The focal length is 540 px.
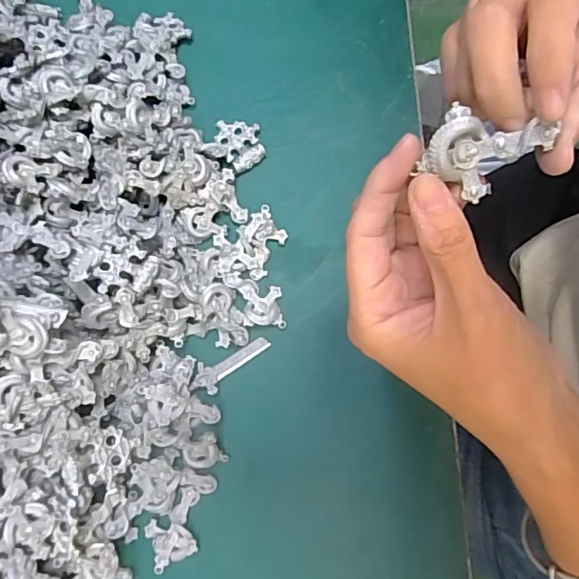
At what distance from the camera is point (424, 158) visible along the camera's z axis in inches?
7.40

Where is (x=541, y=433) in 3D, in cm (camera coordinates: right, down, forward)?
(9.3, 5.3, 19.1)

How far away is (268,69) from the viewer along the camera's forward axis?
0.413m

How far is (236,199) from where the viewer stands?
388mm

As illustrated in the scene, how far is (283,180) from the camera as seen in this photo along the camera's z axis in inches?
15.41

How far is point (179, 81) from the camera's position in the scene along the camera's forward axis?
411 millimetres

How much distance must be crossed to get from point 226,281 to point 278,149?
0.354ft

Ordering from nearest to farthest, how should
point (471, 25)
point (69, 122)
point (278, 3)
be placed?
point (471, 25) < point (69, 122) < point (278, 3)

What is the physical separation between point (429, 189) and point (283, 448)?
0.224m

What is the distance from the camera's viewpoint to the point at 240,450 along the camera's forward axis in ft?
1.159

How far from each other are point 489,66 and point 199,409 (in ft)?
0.848

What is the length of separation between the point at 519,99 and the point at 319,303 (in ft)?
0.701

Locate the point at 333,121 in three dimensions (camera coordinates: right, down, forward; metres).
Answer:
(0.034, -0.125, 0.396)

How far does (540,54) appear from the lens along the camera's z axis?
16.5cm

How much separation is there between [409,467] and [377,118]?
0.812 feet

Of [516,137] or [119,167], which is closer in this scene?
[516,137]

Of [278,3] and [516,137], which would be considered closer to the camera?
[516,137]

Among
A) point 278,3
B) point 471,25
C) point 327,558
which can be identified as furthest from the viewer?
point 278,3

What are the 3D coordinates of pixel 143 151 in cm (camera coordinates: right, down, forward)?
(-9.8, -9.3, 37.3)

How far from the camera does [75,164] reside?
0.355 meters

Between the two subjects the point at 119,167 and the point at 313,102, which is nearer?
the point at 119,167

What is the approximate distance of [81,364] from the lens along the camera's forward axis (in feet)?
1.046

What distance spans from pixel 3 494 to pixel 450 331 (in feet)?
0.891
